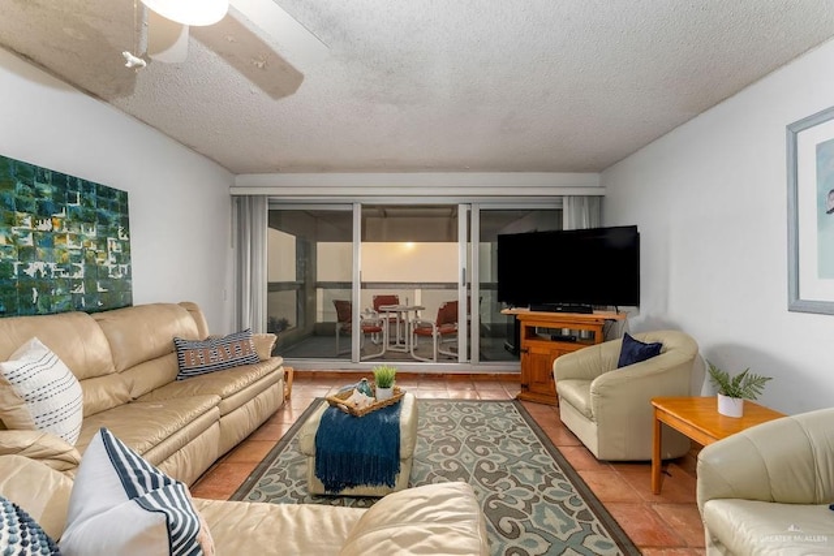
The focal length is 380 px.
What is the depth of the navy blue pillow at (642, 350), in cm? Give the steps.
Endpoints: (620, 349), (662, 349)
Actual size ≈ 30.7 cm
Size in the image = 662 - 620 = 42 px
Depth = focal length · actual size / size in the image = 380 · 30.7 / 42 = 277.8 cm
